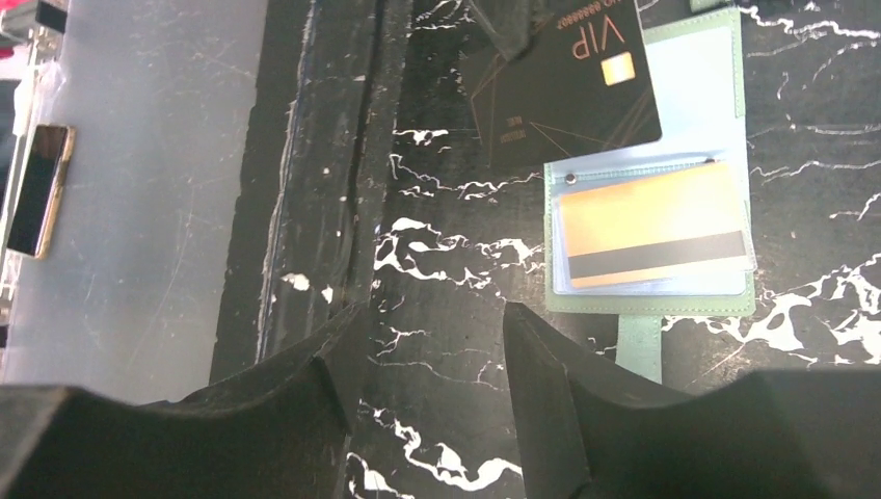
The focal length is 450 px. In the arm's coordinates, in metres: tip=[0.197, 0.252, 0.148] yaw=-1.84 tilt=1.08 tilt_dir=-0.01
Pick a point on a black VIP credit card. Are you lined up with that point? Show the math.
Black VIP credit card: at (564, 106)
Spot straight below the gripper: (532, 314)
Gap right in the image ~ 0.041 m
Gap up in the image ~ 0.079 m
Image right, in the arm's axes = (cos(yaw), sin(yaw)) = (cos(-1.84), sin(-1.84)) = (-0.266, -0.964)
Image up, in the arm's axes = (-sin(yaw), cos(yaw)) = (0.964, -0.266)
Move = gap right * image right + gap up * image up = 0.041 * (-0.266, -0.964) + 0.079 * (0.964, -0.266) = (0.065, -0.061) m
Target = tip + move = (0.197, 0.252) + (0.065, -0.061) = (0.262, 0.191) m
Length of the move = sqrt(0.065**2 + (-0.061)**2) = 0.089 m
Lined up (within 0.02 m)? 0.089 >= 0.02, so no
